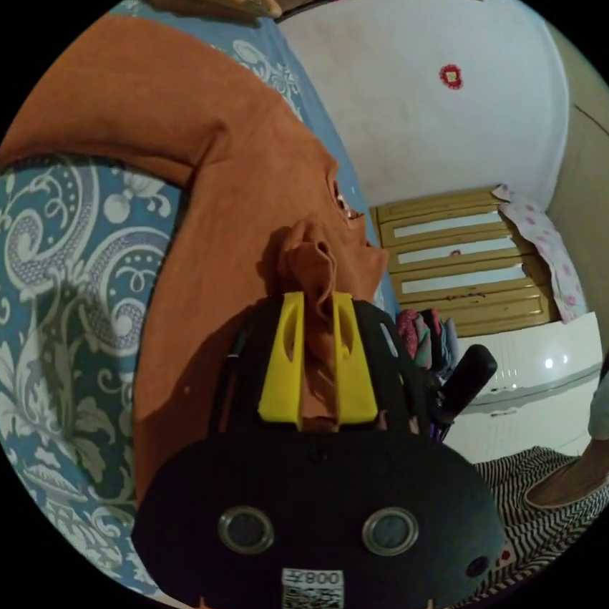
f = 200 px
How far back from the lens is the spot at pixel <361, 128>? Close to 210.8 cm.
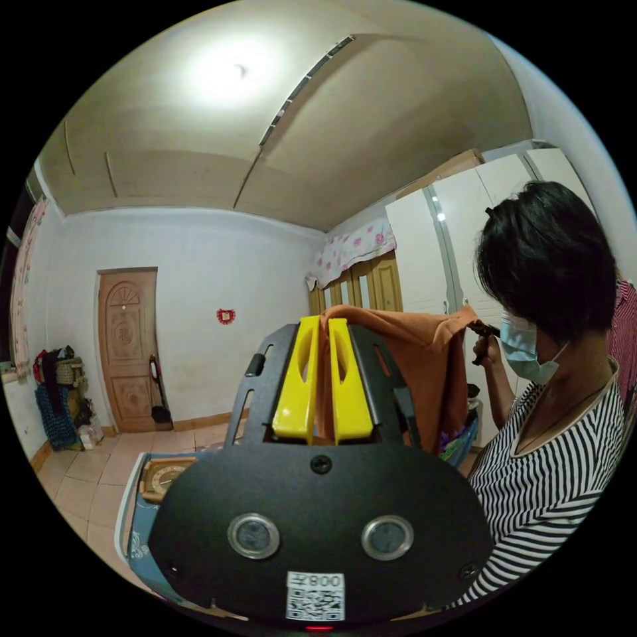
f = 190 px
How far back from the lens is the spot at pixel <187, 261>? Close to 331.7 cm.
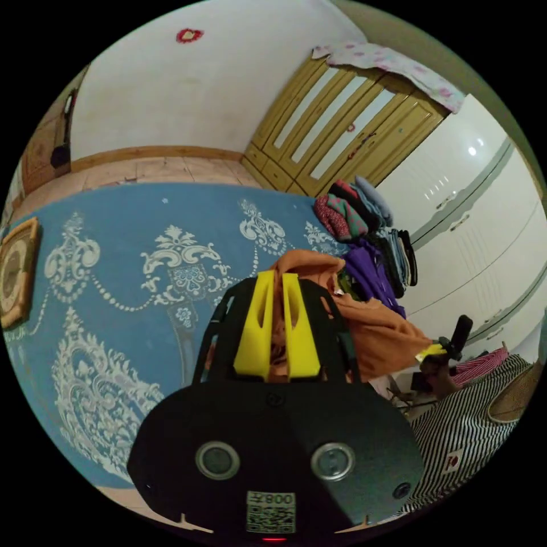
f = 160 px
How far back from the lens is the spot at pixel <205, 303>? Close to 53.9 cm.
